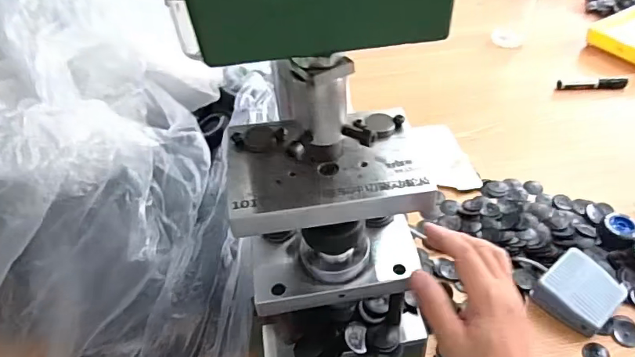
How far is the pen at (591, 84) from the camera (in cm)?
89.5
